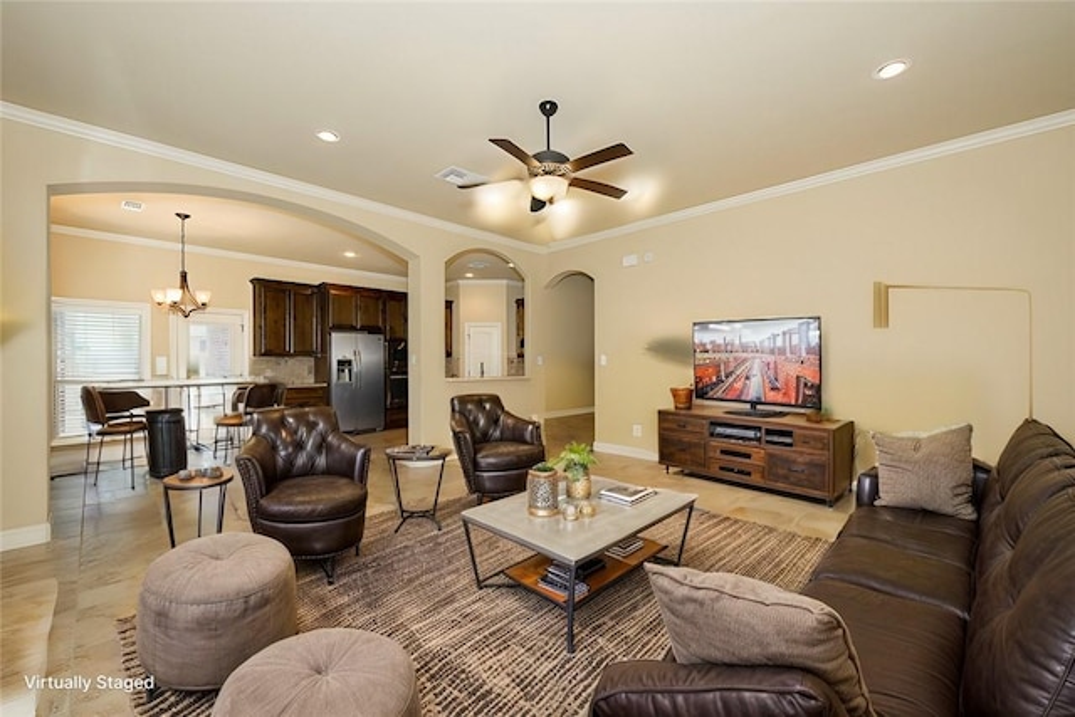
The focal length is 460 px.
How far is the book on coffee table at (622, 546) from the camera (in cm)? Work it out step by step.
Edge pixels: (607, 554), (643, 539)
True size ≈ 22.2 cm
Size in pixels = √((643 − 607)² + (554 − 539)²) = 39 px
Depth = focal length × true size / size in pixels = 460 × 22.2 / 39 = 261.8 cm
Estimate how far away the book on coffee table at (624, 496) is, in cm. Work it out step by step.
Edge pixels: (599, 490), (653, 495)
True size ≈ 31.8 cm
Size in pixels = √((653 − 599)² + (495 − 490)²) = 54 px
Depth = focal length × true size / size in pixels = 460 × 31.8 / 54 = 270.9 cm
